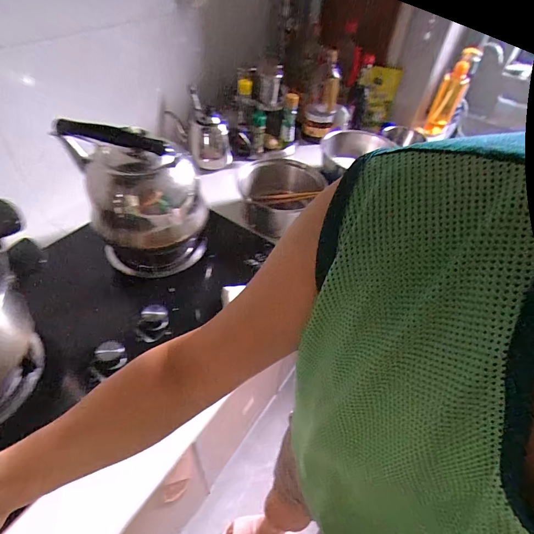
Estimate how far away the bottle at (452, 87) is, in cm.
126.0
